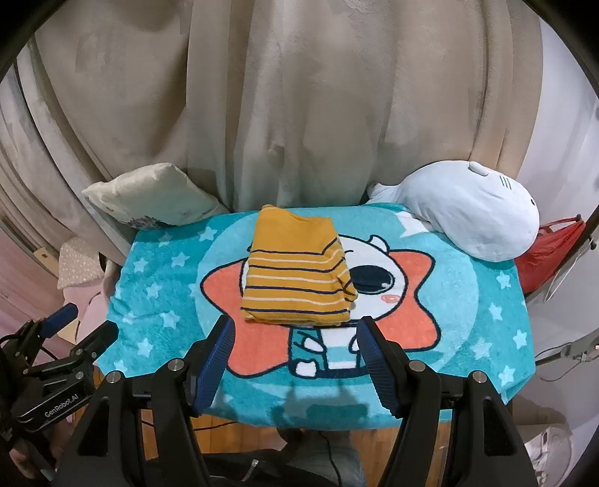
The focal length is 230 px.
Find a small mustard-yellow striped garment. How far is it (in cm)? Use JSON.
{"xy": [298, 272], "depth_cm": 43.9}
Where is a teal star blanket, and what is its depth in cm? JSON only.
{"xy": [454, 310], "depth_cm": 40.2}
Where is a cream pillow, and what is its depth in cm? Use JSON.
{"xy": [157, 195], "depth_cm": 43.6}
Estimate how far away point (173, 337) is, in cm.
44.8
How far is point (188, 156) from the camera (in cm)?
48.7
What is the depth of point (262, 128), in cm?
44.9
